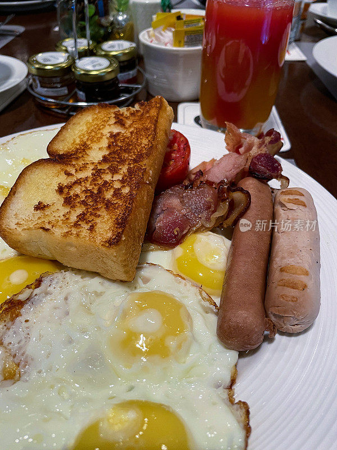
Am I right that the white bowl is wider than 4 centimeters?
Yes.
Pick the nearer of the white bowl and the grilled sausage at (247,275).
grilled sausage
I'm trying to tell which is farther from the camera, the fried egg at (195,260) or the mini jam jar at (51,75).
mini jam jar
